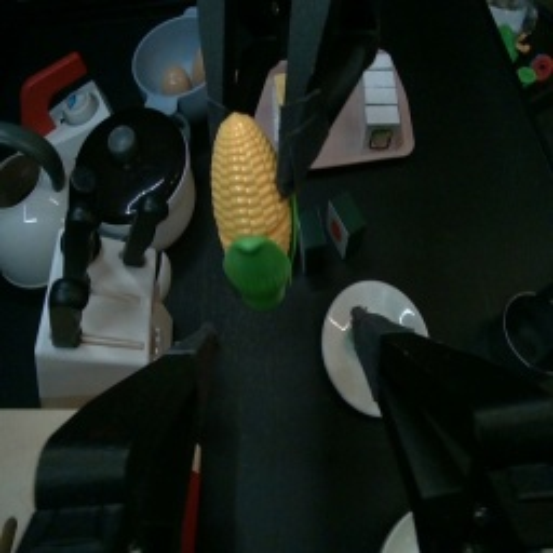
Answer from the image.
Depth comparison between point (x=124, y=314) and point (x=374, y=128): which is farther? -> Point (x=374, y=128).
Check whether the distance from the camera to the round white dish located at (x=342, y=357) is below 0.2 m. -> No.
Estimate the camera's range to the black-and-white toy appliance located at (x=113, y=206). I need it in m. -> 0.314 m.
